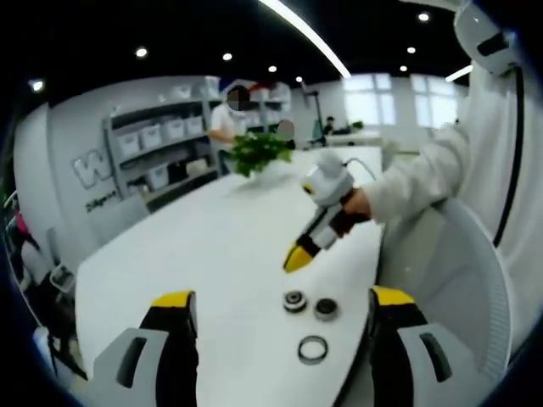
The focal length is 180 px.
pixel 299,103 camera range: 181 in
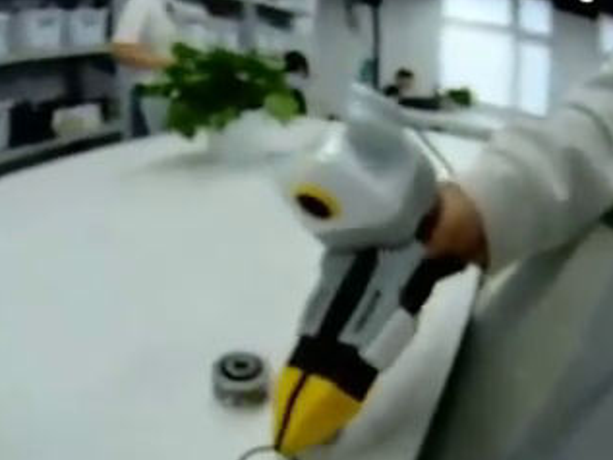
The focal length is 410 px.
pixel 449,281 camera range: 18 in
